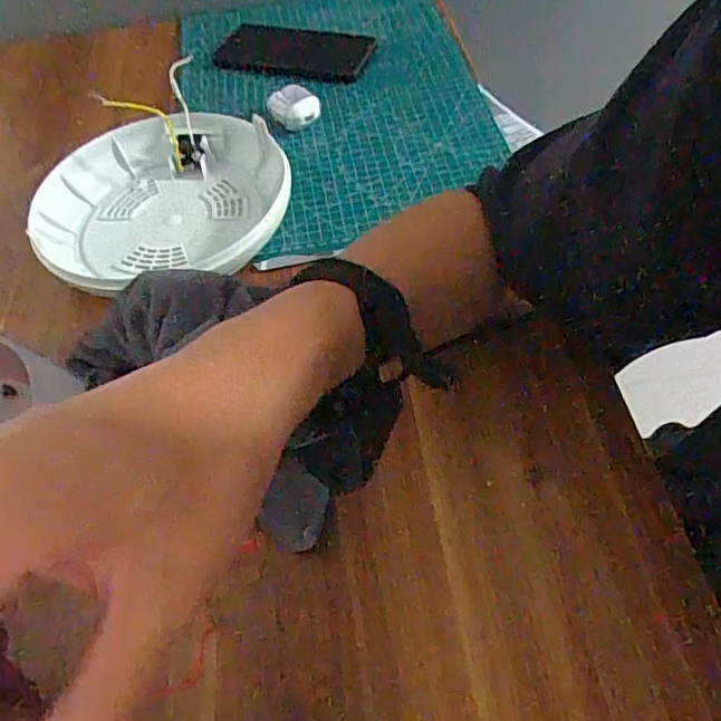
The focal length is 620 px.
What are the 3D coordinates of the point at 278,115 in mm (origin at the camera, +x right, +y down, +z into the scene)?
(-76, -228, 578)

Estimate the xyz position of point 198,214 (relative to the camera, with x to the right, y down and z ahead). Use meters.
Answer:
(-0.134, -0.120, 0.511)

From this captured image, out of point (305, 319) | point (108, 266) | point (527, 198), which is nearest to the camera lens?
point (305, 319)

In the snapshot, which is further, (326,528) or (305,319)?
(326,528)

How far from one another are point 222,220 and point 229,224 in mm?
10

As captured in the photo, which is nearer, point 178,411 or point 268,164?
point 178,411

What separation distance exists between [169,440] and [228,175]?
1.351ft

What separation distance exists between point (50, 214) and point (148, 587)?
0.442m

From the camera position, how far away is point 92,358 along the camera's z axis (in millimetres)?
413

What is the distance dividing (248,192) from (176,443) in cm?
39.7

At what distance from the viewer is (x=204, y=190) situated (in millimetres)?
529

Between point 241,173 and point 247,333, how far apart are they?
1.157 ft

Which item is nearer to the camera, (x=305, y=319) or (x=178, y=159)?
(x=305, y=319)

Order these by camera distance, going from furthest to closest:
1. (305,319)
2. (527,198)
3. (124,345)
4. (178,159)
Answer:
1. (178,159)
2. (124,345)
3. (527,198)
4. (305,319)

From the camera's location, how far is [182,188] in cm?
53.8

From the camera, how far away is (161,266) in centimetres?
48.6

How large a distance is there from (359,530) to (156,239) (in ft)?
0.964

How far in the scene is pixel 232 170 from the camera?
1.759 feet

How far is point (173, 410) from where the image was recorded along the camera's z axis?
0.172m

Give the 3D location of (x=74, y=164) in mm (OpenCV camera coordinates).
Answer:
(-245, -168, 532)

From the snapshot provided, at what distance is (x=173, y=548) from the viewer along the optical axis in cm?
16.4

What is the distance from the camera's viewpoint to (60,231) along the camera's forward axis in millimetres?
507

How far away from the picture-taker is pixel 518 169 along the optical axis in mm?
343
